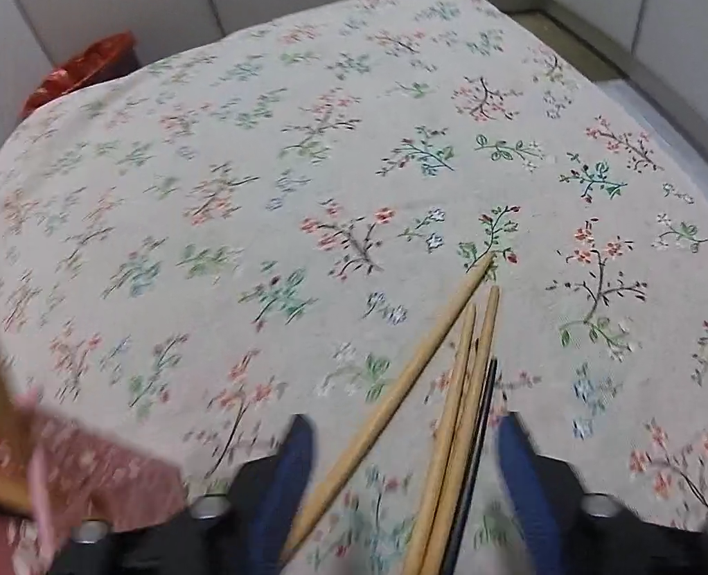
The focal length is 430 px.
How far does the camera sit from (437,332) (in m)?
0.20

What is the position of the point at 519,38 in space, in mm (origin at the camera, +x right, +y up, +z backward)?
(140, 229, -318)

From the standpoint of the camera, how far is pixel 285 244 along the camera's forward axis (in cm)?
24.5

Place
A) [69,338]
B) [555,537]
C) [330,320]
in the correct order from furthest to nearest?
1. [69,338]
2. [330,320]
3. [555,537]

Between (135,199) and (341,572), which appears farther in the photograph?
(135,199)

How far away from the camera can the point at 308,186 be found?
10.39 inches

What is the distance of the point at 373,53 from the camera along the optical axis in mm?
331

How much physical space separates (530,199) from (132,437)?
0.26 m

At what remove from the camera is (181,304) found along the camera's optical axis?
239 mm

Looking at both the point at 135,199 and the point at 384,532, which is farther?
the point at 135,199

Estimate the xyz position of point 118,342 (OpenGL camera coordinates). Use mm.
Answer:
(-148, -31, -235)

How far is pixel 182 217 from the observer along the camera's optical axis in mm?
274

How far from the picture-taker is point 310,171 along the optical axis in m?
0.27

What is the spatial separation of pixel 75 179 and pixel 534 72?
0.41 metres

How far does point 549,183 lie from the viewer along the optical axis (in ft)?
0.76

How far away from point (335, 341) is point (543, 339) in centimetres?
10.0

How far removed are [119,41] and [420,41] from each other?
2.182ft

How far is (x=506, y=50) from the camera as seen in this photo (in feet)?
1.01

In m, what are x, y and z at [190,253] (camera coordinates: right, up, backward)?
(-0.104, 0.022, -0.257)

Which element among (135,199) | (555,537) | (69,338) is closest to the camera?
(555,537)

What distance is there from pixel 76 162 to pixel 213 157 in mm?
184

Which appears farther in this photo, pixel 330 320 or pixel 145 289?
pixel 145 289

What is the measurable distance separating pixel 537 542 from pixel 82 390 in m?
0.26
